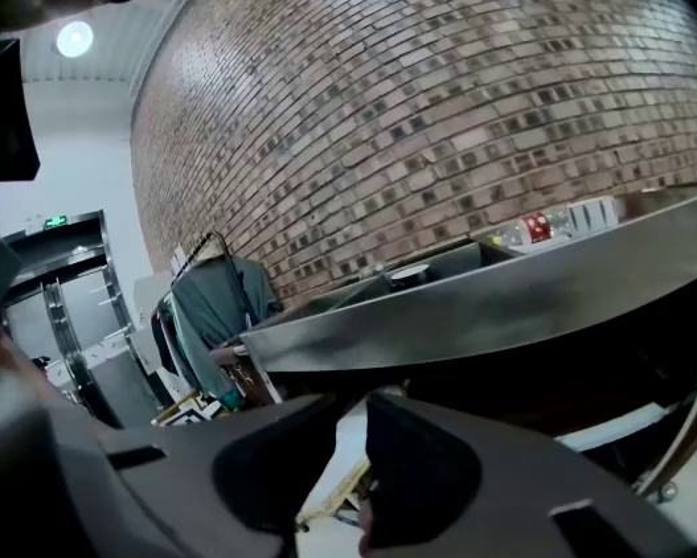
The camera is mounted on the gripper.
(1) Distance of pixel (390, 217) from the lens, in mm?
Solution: That's 661 mm.
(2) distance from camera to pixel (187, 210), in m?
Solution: Roughly 1.287 m from the viewpoint.
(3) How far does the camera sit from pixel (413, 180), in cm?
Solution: Approximately 59.5 cm.
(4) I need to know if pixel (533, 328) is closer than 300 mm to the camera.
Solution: yes
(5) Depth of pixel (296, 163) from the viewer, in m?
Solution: The camera is 0.763 m from pixel (296, 163).
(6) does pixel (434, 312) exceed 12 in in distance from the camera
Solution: no
